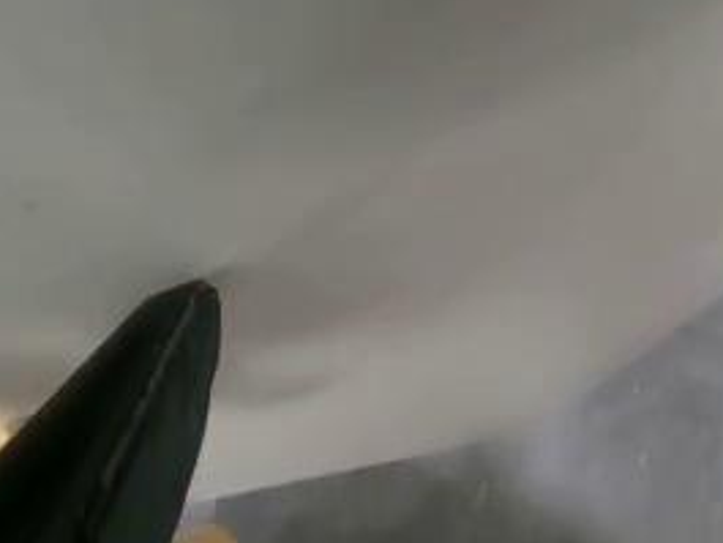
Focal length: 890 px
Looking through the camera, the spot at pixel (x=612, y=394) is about 0.680 metres away.
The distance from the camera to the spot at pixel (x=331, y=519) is 0.761 metres.
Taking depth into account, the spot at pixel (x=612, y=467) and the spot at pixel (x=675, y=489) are 0.051 metres apart.
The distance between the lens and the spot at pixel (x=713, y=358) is 0.648 metres.
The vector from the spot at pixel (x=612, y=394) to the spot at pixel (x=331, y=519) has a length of 0.263 metres.
